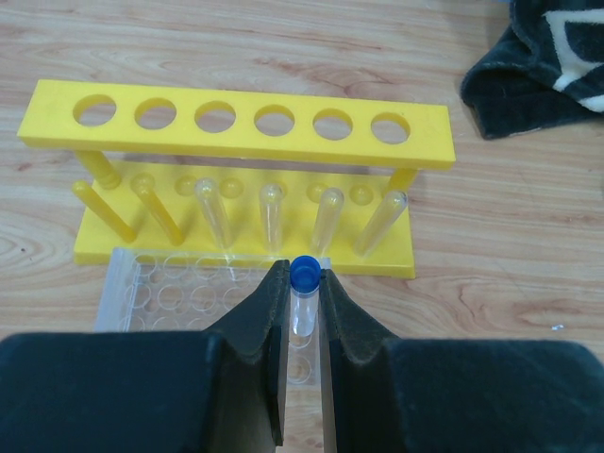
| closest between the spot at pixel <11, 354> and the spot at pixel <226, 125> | spot at pixel <11, 354> |
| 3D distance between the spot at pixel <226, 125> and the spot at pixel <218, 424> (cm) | 29.0 |
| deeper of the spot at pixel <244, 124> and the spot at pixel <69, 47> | spot at pixel <69, 47> |
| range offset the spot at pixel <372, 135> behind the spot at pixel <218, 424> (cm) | 15.5 |
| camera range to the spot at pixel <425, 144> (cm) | 19.7 |
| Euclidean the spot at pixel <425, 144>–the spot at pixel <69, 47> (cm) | 33.1 |
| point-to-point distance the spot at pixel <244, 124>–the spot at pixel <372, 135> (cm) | 6.8 |
